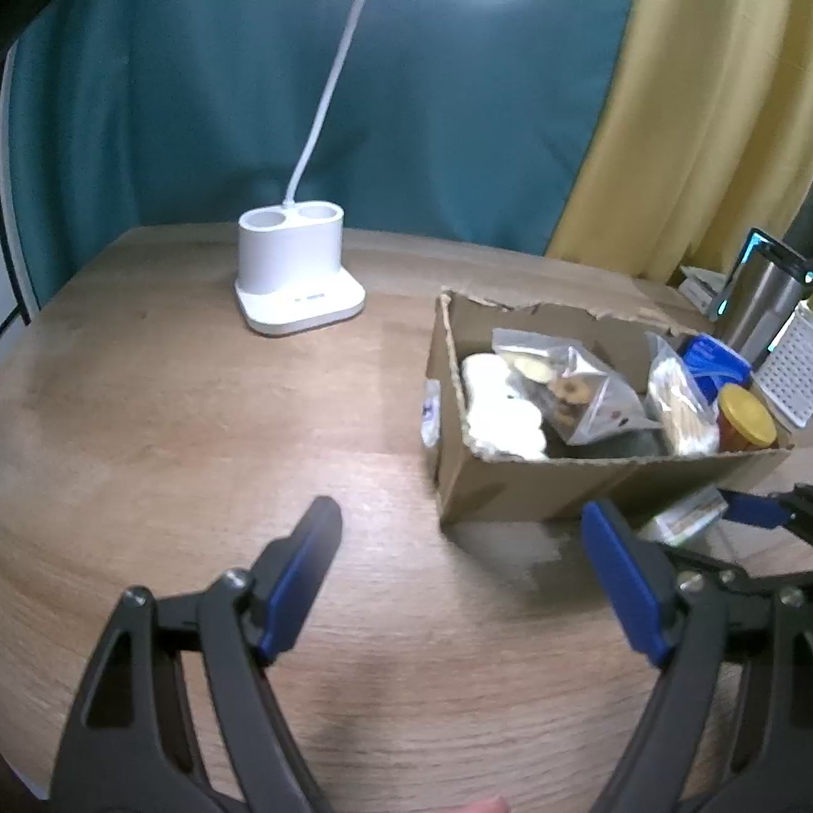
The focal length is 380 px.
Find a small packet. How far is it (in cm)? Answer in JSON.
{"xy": [581, 396], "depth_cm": 19.3}
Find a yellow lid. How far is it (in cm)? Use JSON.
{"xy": [741, 408], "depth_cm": 21.4}
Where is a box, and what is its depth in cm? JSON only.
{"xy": [473, 486], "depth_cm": 15.7}
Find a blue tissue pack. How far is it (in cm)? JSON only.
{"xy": [717, 365], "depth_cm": 25.4}
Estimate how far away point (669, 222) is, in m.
0.46
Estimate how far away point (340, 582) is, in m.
0.16
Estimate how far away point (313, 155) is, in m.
0.35
